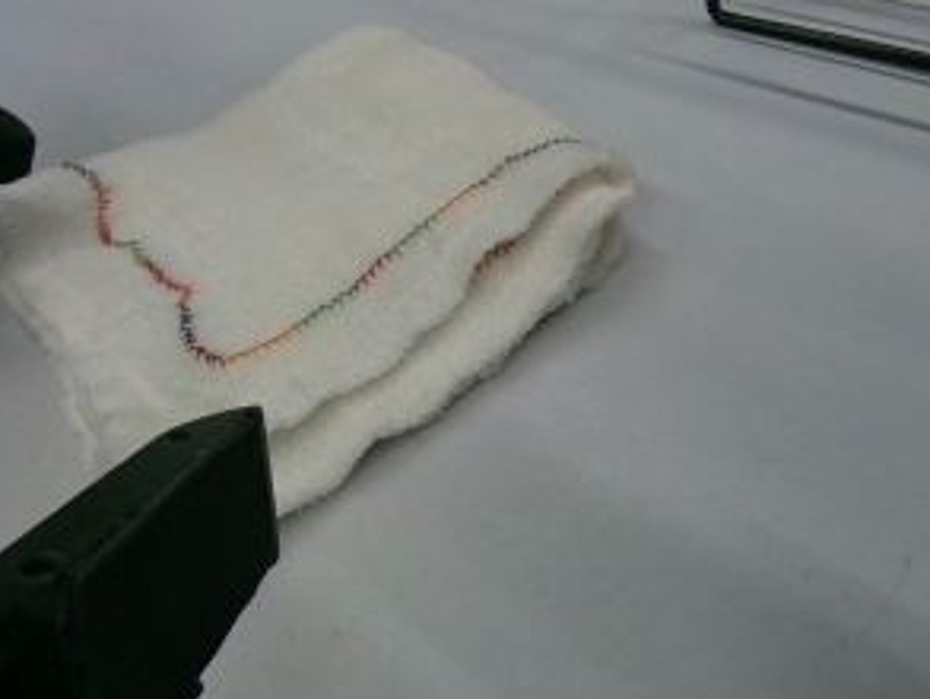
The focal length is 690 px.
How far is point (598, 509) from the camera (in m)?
0.14
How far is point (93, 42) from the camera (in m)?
0.30
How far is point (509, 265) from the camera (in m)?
0.16
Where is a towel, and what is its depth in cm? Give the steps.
Pixel: (312, 252)
Endpoints: (66, 392), (556, 118)
Span in the image = √((556 - 66)² + (392 - 118)²) = 561 px
Real span ≈ 14.6 cm
Distance from the camera = focal length · real span / span in the image = 690 · 14.6 / 561 = 18.0 cm
